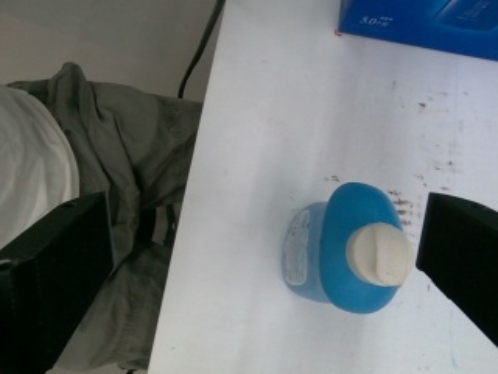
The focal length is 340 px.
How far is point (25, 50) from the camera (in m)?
1.145
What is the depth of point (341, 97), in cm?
40.4
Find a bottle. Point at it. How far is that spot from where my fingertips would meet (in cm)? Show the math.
Where the fingertips would meet: pixel (259, 206), depth ≈ 11.2 cm
Bottle: pixel (349, 254), depth ≈ 18.5 cm
Forward = object depth - fingertip depth = 18.5 - 11.2 = 7.3 cm
Right of the fingertips ≈ 5.5 cm
Down from the fingertips ≈ 3.1 cm
Distance = √(forward² + right² + down²) = √(7.3² + 5.5² + 3.1²) = 9.7 cm
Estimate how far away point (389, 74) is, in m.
0.412
